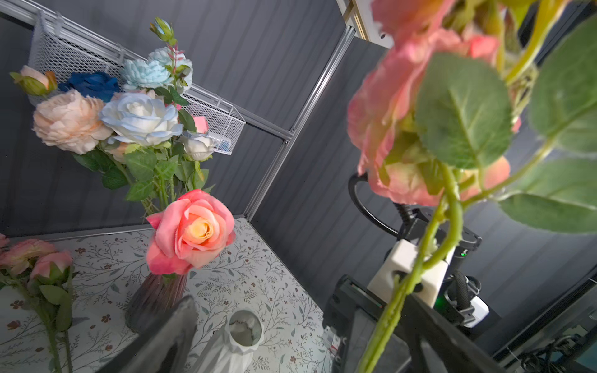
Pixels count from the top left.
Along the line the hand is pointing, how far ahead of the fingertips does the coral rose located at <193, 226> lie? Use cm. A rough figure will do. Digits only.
11
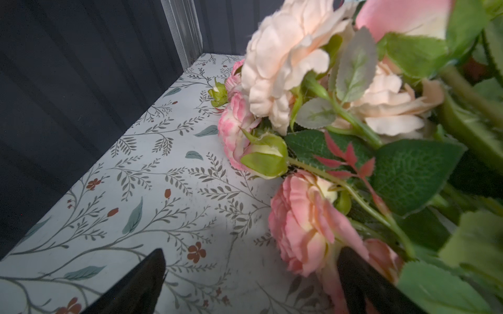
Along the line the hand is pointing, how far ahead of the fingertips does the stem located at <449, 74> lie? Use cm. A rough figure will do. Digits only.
3
